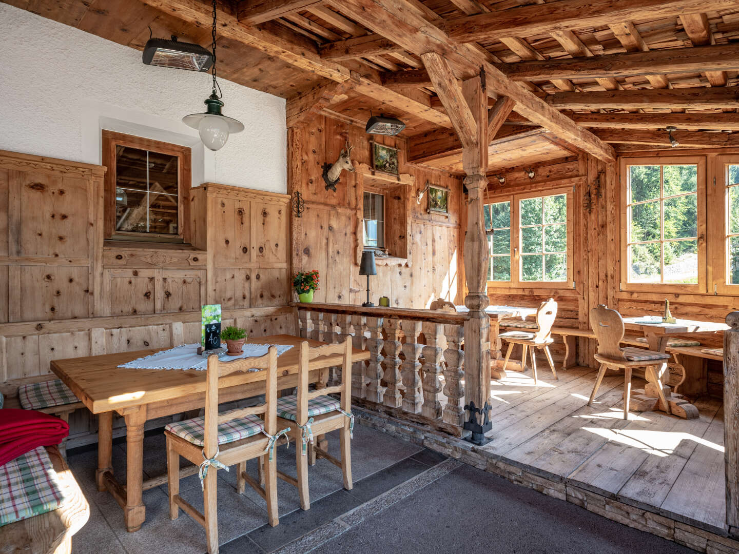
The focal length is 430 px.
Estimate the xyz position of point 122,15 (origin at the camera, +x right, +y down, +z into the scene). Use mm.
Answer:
(-1750, -1860, 3027)

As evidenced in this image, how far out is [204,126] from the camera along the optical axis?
2555 mm

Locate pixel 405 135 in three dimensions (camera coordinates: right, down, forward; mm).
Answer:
(492, -1930, 5801)

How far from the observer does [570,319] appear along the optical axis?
5.90 meters

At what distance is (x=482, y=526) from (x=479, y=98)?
112 inches

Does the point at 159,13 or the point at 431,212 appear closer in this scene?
the point at 159,13

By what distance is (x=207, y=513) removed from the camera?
1.96 meters

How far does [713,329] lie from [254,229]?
4.26 metres

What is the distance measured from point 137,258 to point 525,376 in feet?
14.0

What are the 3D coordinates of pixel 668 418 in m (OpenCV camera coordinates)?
(2.55, 1.21, 3.64)

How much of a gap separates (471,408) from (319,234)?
2591 millimetres

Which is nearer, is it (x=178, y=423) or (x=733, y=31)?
(x=178, y=423)

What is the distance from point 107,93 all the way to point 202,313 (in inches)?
80.8

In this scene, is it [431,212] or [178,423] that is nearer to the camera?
[178,423]

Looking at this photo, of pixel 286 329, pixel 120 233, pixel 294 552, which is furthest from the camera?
pixel 286 329

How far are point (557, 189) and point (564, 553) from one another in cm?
507

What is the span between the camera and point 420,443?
3.19m

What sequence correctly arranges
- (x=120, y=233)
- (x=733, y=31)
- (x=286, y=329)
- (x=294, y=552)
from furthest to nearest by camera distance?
1. (x=286, y=329)
2. (x=120, y=233)
3. (x=733, y=31)
4. (x=294, y=552)

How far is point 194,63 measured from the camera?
3.07 meters

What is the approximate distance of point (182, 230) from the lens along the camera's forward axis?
4.00m

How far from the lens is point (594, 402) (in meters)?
4.00

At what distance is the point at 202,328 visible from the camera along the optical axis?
268cm

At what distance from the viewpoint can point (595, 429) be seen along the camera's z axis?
3328 millimetres
